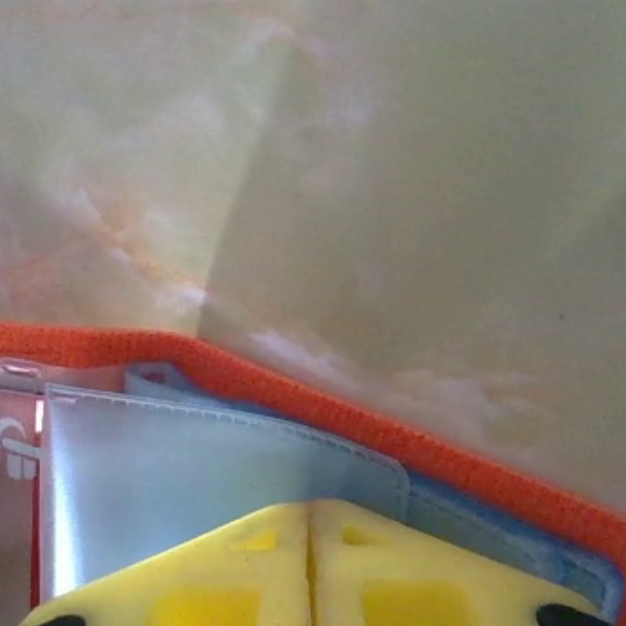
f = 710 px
[request] If the gripper moved a little to the left in this view, would it get closer to the white logo at (9, 439)?
[reply] Yes.
[request] Which side of the gripper, right or left, faces away from the white logo at (9, 439) in the camera image?
[reply] Right.
